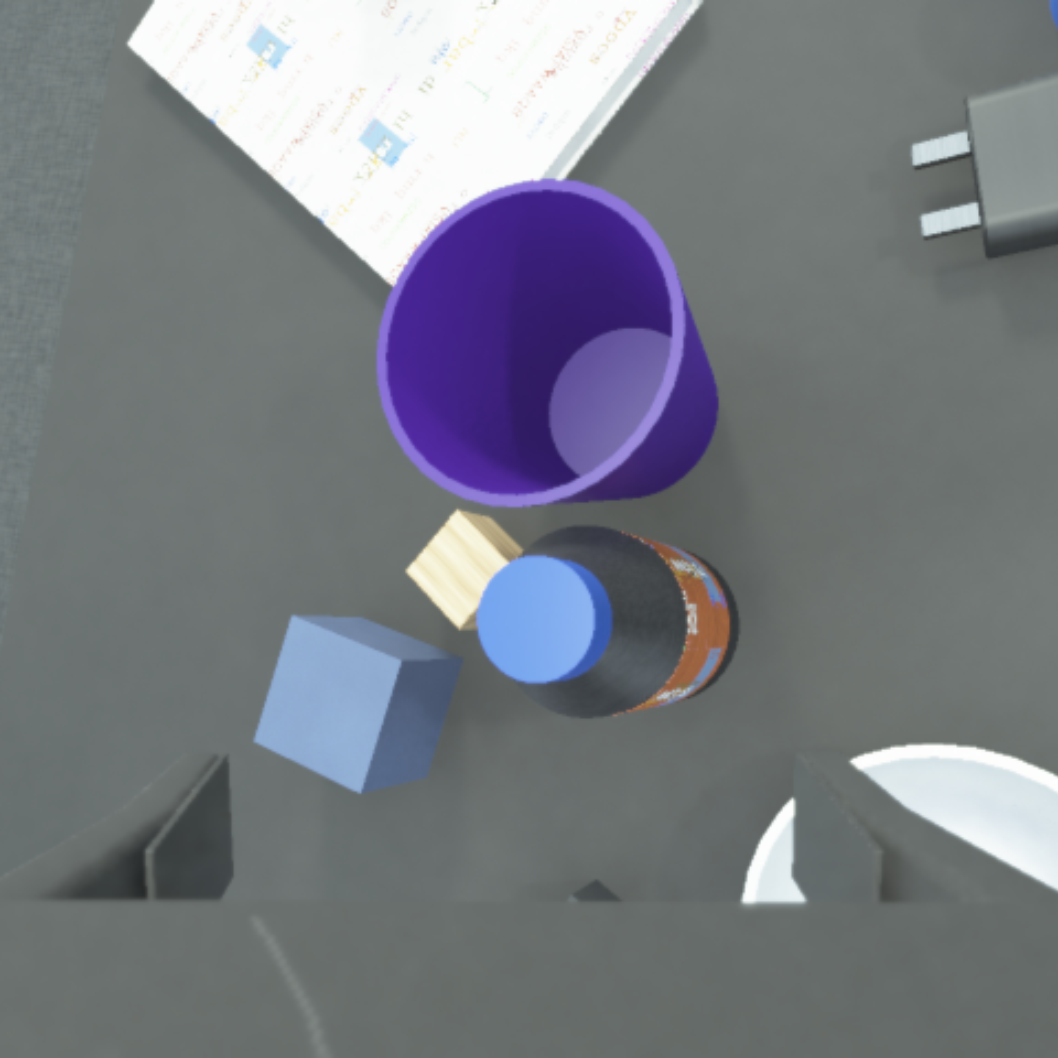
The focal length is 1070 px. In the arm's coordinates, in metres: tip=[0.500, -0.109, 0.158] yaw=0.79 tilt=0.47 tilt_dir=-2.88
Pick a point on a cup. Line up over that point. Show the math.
Cup: pixel (545, 351)
Going straight down, the gripper lands at: (770, 718)
Error right in the picture: about -0.067 m
Error up in the picture: about 0.121 m
Picture right, in the arm's axes = (cos(yaw), sin(yaw)) = (cos(0.79), sin(0.79)) = (0.704, 0.710)
Picture up, in the arm's axes = (-sin(yaw), cos(yaw)) = (-0.710, 0.704)
Move = error right * picture right + error up * picture up = -0.067 * (0.704, 0.710) + 0.121 * (-0.710, 0.704) = (-0.133, 0.038) m
Target = tip + move = (0.500, -0.109) + (-0.133, 0.038) = (0.367, -0.071) m
Length of the move = sqrt((-0.133)^2 + 0.038^2) = 0.138 m
Already lined up (within 0.02 m)? 0.138 >= 0.02, so no
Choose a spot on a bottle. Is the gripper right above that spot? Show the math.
Bottle: pixel (607, 622)
Going straight down, the gripper lands at: (770, 718)
Error right in the picture: about -0.019 m
Error up in the picture: about 0.029 m
Picture right, in the arm's axes = (cos(yaw), sin(yaw)) = (cos(0.79), sin(0.79)) = (0.704, 0.710)
Picture up, in the arm's axes = (-sin(yaw), cos(yaw)) = (-0.710, 0.704)
Move = error right * picture right + error up * picture up = -0.019 * (0.704, 0.710) + 0.029 * (-0.710, 0.704) = (-0.034, 0.007) m
Target = tip + move = (0.500, -0.109) + (-0.034, 0.007) = (0.466, -0.102) m
Length of the move = sqrt((-0.034)^2 + 0.007^2) = 0.035 m
Lined up (within 0.02 m)? 0.035 >= 0.02, so no
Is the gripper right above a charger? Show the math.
Charger: pixel (1023, 166)
Going straight down, the gripper lands at: (770, 718)
Error right in the picture: about 0.078 m
Error up in the picture: about 0.155 m
Picture right, in the arm's axes = (cos(yaw), sin(yaw)) = (cos(0.79), sin(0.79)) = (0.704, 0.710)
Picture up, in the arm's axes = (-sin(yaw), cos(yaw)) = (-0.710, 0.704)
Move = error right * picture right + error up * picture up = 0.078 * (0.704, 0.710) + 0.155 * (-0.710, 0.704) = (-0.055, 0.164) m
Target = tip + move = (0.500, -0.109) + (-0.055, 0.164) = (0.445, 0.055) m
Length of the move = sqrt((-0.055)^2 + 0.164^2) = 0.173 m
Lined up (within 0.02 m)? 0.173 >= 0.02, so no
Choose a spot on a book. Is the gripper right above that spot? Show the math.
Book: pixel (406, 95)
Going straight down, the gripper lands at: (770, 718)
Error right in the picture: about -0.123 m
Error up in the picture: about 0.228 m
Picture right, in the arm's axes = (cos(yaw), sin(yaw)) = (cos(0.79), sin(0.79)) = (0.704, 0.710)
Picture up, in the arm's axes = (-sin(yaw), cos(yaw)) = (-0.710, 0.704)
Move = error right * picture right + error up * picture up = -0.123 * (0.704, 0.710) + 0.228 * (-0.710, 0.704) = (-0.248, 0.073) m
Target = tip + move = (0.500, -0.109) + (-0.248, 0.073) = (0.252, -0.036) m
Length of the move = sqrt((-0.248)^2 + 0.073^2) = 0.259 m
Lined up (within 0.02 m)? 0.259 >= 0.02, so no
